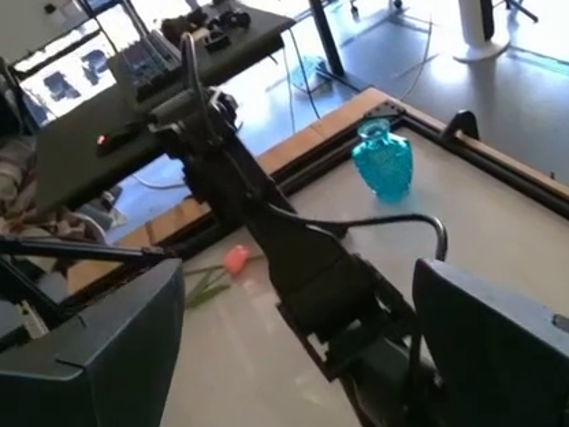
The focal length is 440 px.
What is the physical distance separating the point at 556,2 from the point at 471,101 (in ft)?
3.23

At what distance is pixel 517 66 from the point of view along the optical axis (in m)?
2.28

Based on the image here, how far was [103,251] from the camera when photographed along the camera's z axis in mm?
725

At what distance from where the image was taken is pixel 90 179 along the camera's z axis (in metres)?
1.04

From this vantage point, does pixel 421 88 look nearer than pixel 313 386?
No

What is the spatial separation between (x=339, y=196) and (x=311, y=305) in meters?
0.45

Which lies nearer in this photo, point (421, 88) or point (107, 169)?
point (107, 169)

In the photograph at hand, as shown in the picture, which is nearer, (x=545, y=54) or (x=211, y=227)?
(x=211, y=227)

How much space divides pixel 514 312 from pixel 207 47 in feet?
3.79

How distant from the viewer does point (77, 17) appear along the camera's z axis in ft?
8.75

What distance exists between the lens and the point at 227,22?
1.19 m

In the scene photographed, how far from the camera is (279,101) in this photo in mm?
2890

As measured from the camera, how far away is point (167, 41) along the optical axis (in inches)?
47.82

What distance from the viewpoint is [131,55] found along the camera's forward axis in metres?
1.27

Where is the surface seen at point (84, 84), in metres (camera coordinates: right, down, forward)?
(-1.358, -0.874, 2.913)

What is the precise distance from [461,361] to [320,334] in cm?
26.0

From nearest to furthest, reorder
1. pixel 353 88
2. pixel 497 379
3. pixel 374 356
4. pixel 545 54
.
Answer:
pixel 497 379, pixel 374 356, pixel 545 54, pixel 353 88

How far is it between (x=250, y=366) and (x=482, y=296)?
54.7 cm

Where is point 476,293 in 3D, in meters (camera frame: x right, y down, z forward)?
(0.036, 0.015, 0.086)

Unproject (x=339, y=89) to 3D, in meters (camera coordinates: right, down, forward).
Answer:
(0.337, -0.763, 2.726)

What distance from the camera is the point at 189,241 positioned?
79.7 centimetres

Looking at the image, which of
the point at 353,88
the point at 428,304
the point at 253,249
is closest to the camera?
the point at 428,304

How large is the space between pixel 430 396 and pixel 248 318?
398 millimetres
